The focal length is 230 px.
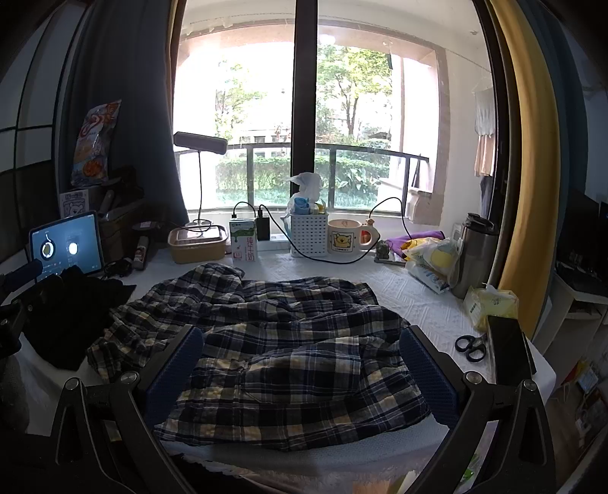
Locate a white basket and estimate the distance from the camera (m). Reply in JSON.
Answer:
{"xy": [309, 234], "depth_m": 0.589}

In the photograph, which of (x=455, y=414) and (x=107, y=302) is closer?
(x=455, y=414)

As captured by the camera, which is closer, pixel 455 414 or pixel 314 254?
pixel 455 414

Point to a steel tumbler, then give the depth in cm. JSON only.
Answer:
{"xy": [473, 255], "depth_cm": 36.3}

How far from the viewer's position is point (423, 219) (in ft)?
6.742

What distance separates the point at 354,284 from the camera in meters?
0.418

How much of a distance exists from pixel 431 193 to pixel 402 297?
197.8 cm

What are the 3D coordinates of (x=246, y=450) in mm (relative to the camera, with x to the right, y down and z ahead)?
(-55, 185, 168)

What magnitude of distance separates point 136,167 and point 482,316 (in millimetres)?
955

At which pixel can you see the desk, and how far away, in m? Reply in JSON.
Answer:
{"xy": [410, 300], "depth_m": 0.414}

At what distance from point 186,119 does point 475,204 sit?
2765 mm

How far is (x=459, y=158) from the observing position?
165.7 cm

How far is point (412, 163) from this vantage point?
6.698ft

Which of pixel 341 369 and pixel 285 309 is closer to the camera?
pixel 341 369

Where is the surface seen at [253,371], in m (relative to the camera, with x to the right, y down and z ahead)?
(-0.051, 0.115, 0.220)

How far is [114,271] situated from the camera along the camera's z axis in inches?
18.10

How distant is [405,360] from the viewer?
0.323ft

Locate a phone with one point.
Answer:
(507, 352)

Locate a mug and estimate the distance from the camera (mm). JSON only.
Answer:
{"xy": [348, 240], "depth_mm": 597}

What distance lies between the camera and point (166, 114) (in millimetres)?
453

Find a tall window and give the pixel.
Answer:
(342, 114)

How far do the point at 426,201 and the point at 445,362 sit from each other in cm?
230.1

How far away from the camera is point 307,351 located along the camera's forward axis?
0.238 m
